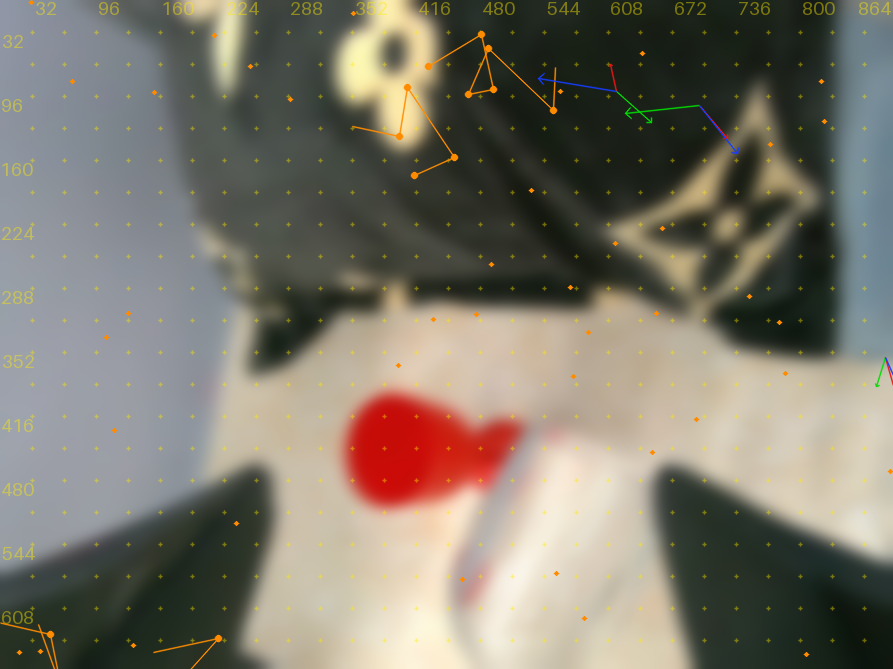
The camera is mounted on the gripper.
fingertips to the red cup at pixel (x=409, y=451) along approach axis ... 0.18 meters
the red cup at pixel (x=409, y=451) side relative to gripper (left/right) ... Left
